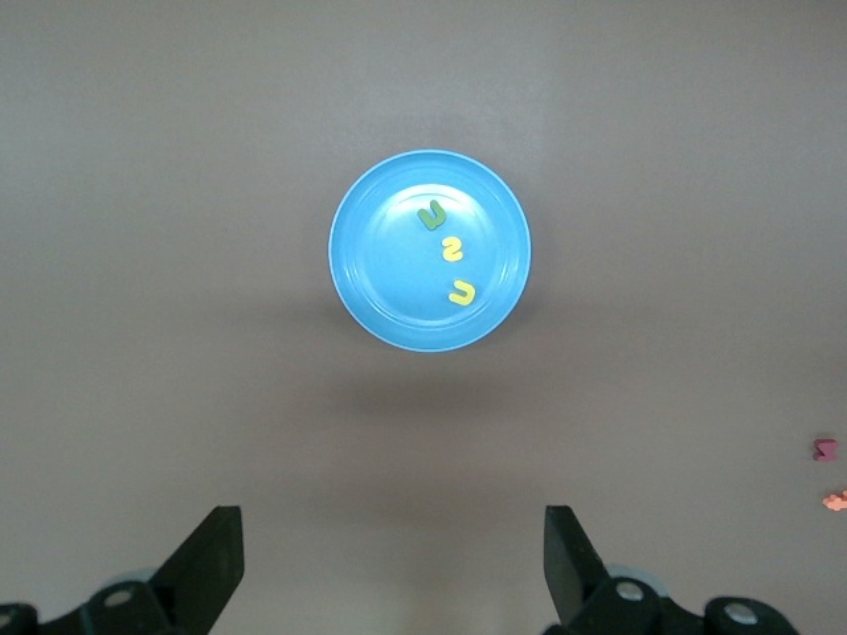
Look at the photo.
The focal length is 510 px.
How far am I from the blue plate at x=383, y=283, measured at the fingertips (metres)? Just the number.
Answer: 0.374
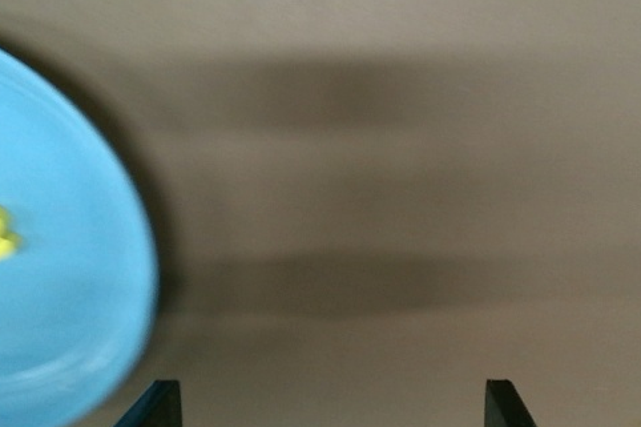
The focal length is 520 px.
How far am I from the blue plate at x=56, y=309, measured at the fingertips (metres)? Just the number.
Answer: 0.150
